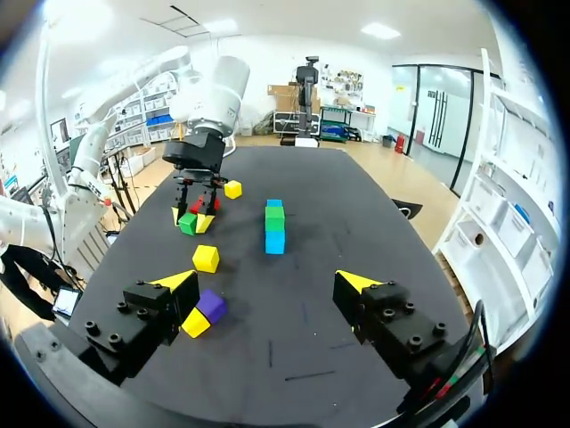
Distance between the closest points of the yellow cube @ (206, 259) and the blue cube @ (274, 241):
0.076 metres
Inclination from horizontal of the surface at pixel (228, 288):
0 degrees
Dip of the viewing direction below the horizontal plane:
36 degrees
